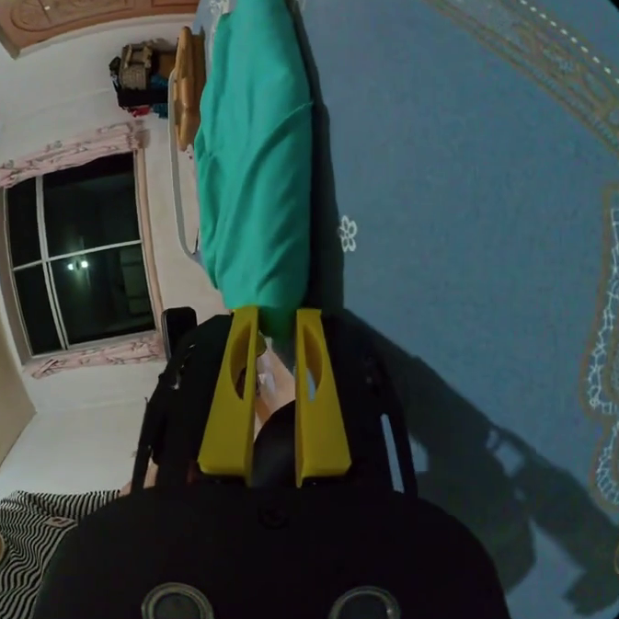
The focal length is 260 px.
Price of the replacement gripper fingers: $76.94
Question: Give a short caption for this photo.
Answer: Gripper holding green cloth indoors

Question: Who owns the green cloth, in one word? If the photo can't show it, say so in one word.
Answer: Unknown

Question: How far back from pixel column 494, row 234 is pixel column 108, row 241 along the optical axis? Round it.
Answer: 322 centimeters

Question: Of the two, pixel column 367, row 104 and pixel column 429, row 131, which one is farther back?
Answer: pixel column 367, row 104

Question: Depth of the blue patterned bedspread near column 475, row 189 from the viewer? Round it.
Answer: 11 centimeters

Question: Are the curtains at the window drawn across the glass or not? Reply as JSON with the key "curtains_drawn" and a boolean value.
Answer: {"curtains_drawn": false}

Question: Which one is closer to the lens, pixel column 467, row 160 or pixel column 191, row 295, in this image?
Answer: pixel column 467, row 160

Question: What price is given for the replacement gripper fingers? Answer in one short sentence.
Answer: The replacement gripper fingers cost $76.94.

